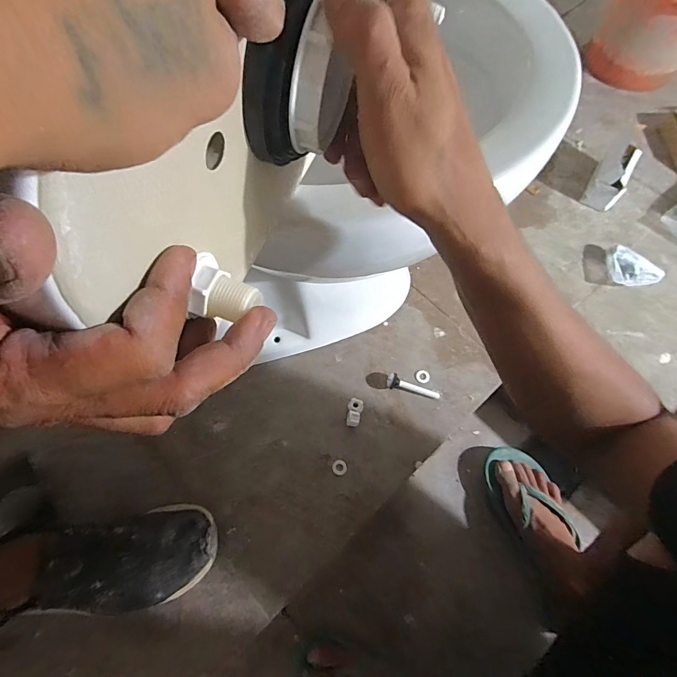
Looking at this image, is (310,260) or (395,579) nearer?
(310,260)

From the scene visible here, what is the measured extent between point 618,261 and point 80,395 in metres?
0.799

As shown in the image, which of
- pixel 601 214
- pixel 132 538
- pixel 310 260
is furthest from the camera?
pixel 601 214

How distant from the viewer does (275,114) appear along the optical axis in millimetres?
179

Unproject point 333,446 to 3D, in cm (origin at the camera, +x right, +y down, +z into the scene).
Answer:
(-0.8, 16.2, 58.0)

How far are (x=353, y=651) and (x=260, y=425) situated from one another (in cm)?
34.1

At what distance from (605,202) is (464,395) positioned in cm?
46.4

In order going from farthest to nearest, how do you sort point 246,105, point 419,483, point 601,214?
point 601,214, point 419,483, point 246,105

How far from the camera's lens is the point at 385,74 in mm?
162

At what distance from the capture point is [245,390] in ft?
2.035

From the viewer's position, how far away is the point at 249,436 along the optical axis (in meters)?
0.591

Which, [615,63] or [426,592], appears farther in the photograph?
[615,63]

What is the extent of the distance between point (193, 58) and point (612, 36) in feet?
3.560

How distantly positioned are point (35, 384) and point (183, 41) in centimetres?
11.0

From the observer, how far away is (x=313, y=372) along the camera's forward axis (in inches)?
24.52

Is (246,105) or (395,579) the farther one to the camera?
(395,579)

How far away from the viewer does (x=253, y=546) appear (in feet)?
1.751

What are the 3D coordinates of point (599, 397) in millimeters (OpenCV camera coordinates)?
(178, 40, 268)

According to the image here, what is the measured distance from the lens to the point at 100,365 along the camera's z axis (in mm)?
129

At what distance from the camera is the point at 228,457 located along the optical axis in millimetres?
578

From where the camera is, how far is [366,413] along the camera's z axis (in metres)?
0.599

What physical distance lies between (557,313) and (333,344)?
1.404 feet

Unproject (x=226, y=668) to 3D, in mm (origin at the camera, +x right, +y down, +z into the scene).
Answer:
(-157, 461, 534)
